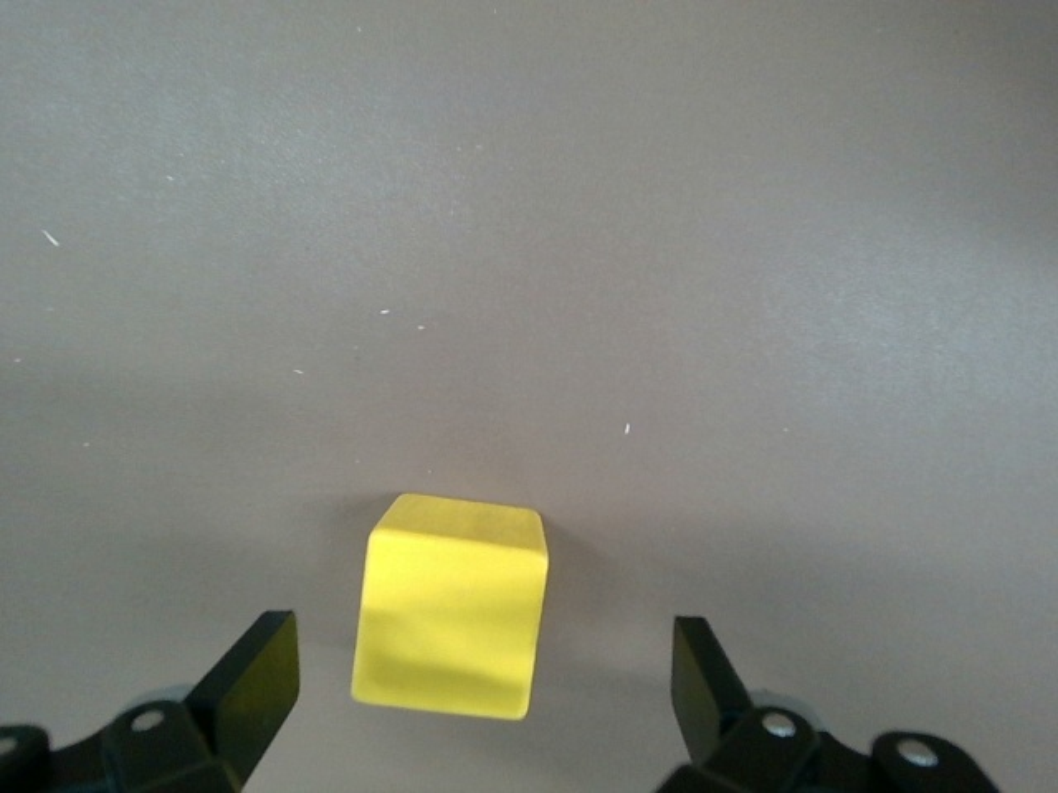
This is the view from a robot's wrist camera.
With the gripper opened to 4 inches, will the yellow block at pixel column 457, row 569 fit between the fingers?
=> yep
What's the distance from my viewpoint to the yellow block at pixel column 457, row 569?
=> 6.8 inches
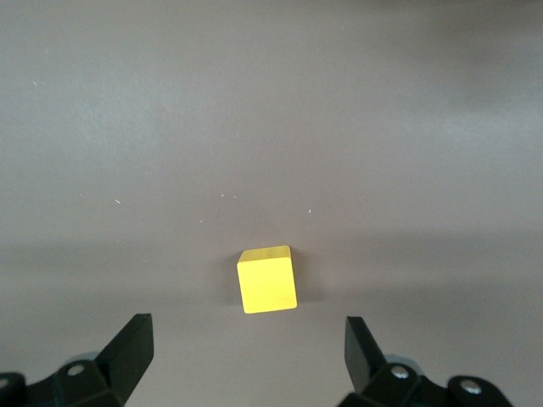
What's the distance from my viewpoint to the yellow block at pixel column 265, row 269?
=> 11.6 inches
